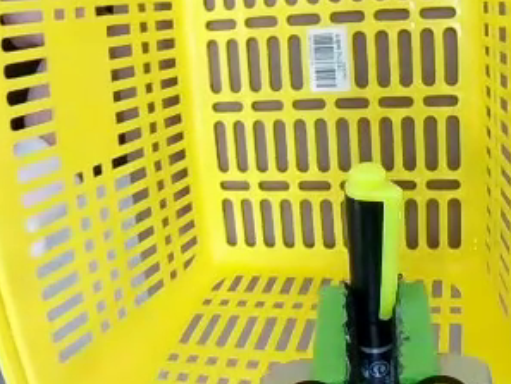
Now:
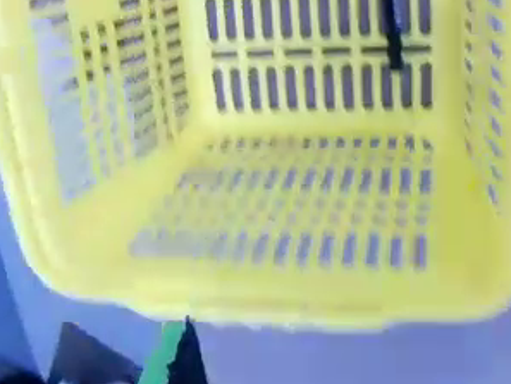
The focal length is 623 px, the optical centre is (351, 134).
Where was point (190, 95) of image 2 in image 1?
[197, 229]
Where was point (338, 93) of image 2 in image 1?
hidden
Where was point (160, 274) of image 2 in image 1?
out of view
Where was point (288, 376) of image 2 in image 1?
out of view
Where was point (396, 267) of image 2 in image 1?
out of view
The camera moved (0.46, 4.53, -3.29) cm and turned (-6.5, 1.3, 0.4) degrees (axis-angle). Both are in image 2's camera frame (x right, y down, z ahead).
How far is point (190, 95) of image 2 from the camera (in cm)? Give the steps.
Same point in image 1: (197, 229)
Lens distortion: small
Corrected for the turn = (197, 229) rotated by (6.5, -1.3, -0.4) degrees = (184, 159)
Shift in y = 159 - 95 = 64 px
Pixels from centre = 159 - 134 = 25 px
Depth = (focal length × move down - pixels from centre × move ahead) / shift = (623 × 4.53 - 25 × (-3.29)) / 64 = (2822.19 - (-82.25)) / 64 = 2904.44 / 64 = 45.4 cm
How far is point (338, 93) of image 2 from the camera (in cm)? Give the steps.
Same point in image 1: hidden, so can't triangulate
Depth by eye ≈ 44.2 cm
